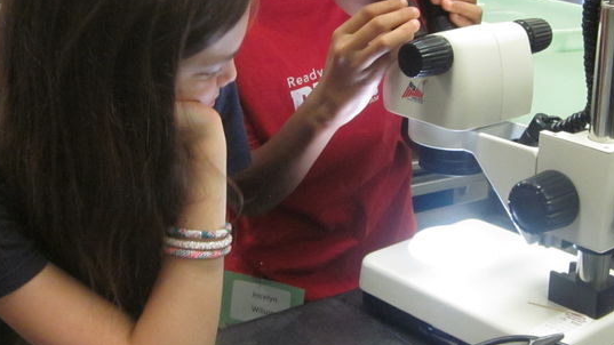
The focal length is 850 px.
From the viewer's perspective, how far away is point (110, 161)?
2.57 ft

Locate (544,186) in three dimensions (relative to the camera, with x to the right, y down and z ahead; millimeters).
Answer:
(209, 13, 735)

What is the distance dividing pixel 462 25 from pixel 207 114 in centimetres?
30

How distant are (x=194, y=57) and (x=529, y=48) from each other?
0.33 meters

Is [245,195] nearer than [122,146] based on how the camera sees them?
No

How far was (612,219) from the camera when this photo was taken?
729 millimetres

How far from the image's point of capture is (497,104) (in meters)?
0.82

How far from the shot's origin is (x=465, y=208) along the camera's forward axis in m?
1.74

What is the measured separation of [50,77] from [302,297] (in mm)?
539

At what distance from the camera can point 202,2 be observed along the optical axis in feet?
2.46

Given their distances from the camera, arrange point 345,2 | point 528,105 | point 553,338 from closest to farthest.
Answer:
point 553,338 < point 528,105 < point 345,2

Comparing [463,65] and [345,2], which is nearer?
[463,65]

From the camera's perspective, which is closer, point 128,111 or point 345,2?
point 128,111

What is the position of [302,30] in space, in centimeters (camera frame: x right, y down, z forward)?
(-1, -20, 118)

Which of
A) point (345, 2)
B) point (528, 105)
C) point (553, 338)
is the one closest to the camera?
point (553, 338)

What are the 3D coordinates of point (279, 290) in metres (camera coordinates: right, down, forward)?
(-0.04, 0.16, 1.18)

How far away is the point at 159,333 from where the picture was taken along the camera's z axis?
0.78 m

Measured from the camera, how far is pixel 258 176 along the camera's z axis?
1140 millimetres

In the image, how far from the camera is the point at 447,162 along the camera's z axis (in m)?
1.02

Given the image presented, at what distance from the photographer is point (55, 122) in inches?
30.3

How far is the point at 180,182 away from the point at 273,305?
16.1 inches

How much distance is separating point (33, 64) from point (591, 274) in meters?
0.54

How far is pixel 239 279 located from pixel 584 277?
0.54m
